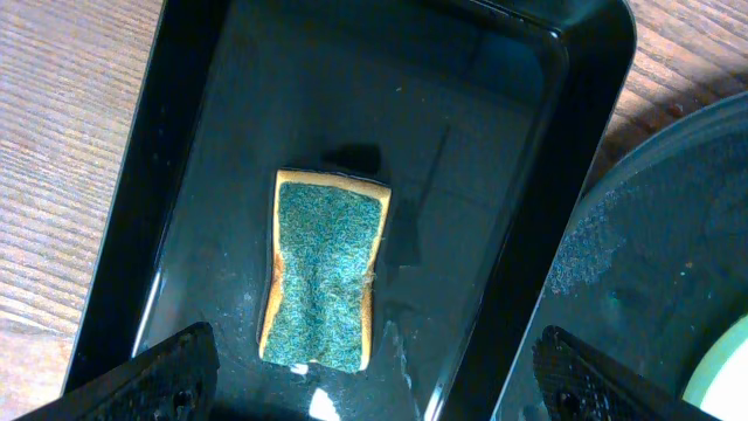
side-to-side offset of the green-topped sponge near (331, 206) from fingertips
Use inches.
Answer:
About 0.8 in left, I think.
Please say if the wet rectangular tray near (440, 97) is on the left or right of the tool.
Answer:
From what I can see, right.
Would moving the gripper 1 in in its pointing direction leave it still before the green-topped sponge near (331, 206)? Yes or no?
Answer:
Yes
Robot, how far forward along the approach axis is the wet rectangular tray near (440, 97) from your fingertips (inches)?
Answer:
5.1 in ahead.
